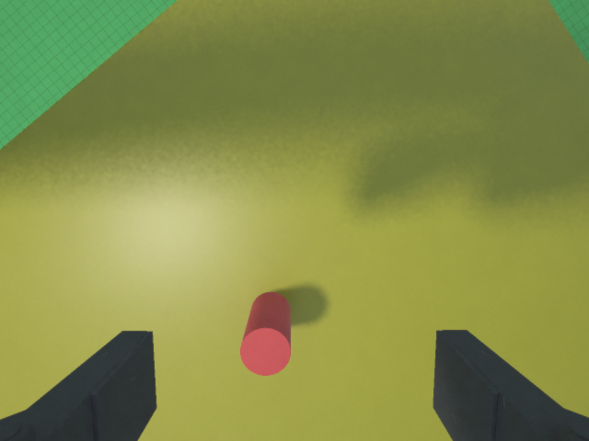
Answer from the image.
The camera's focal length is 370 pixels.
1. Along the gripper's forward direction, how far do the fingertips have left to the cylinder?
14.7 cm.
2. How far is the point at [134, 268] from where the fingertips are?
27.0 cm.
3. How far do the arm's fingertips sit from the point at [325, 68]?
27.2 cm.
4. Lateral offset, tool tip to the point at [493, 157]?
Right: 17.7 cm.
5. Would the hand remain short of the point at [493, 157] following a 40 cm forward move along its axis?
No.
